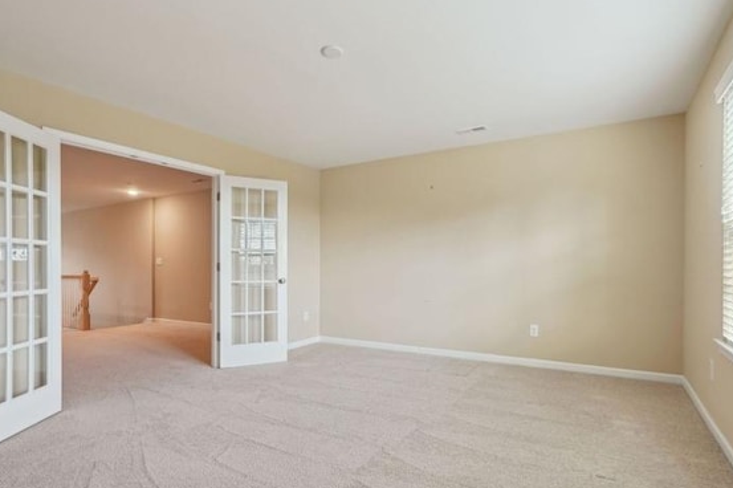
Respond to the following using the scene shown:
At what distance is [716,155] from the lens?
2623 millimetres

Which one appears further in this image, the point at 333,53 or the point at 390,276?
the point at 390,276

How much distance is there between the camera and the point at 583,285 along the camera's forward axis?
13.3 feet

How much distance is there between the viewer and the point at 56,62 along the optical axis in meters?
2.85

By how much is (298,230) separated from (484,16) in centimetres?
385

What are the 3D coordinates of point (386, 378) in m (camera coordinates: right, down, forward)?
(0.20, 1.35, 3.95)

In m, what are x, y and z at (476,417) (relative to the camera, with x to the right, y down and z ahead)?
(0.83, 1.31, 2.96)

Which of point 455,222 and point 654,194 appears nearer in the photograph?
point 654,194

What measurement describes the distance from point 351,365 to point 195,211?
15.4 feet

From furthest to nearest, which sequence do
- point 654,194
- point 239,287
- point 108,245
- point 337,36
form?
point 108,245
point 239,287
point 654,194
point 337,36

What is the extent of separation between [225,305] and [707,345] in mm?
4374

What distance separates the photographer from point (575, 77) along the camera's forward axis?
2.97m

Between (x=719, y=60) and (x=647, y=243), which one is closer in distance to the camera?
(x=719, y=60)

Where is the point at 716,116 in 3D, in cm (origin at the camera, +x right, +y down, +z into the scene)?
(238, -87, 262)

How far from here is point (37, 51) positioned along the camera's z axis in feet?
8.87

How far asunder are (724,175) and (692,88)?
1.11 meters

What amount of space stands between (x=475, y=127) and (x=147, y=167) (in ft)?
14.3

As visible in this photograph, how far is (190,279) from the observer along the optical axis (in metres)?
7.51

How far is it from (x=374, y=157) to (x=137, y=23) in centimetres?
328

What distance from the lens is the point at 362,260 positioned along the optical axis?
18.1 feet

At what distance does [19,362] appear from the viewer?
2875mm

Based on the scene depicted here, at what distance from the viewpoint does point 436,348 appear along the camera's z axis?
492 cm

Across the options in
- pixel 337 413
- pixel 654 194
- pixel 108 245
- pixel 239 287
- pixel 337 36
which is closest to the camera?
pixel 337 36
